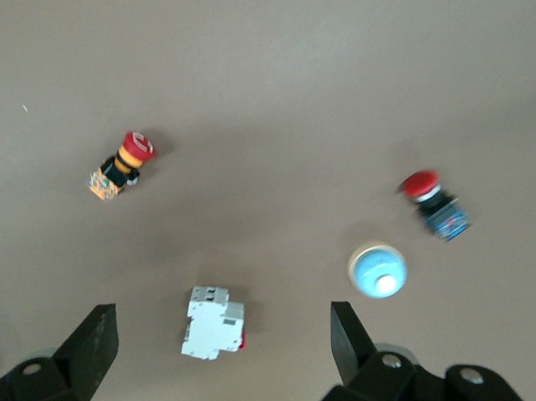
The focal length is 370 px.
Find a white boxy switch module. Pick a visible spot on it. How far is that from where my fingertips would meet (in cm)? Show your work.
Where the fingertips would meet: at (223, 309), depth ~ 16.4 cm
White boxy switch module: at (213, 322), depth ~ 42.6 cm
Ahead = object depth - fingertip depth = 42.6 - 16.4 = 26.2 cm
Right of the fingertips ~ -2.9 cm
Down from the fingertips ~ 11.1 cm
Total distance = sqrt(ahead**2 + right**2 + down**2) = sqrt(26.2**2 + (-2.9)**2 + 11.1**2) = 28.6 cm
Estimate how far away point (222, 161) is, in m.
0.42
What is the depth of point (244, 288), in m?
0.45
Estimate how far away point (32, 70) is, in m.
0.40
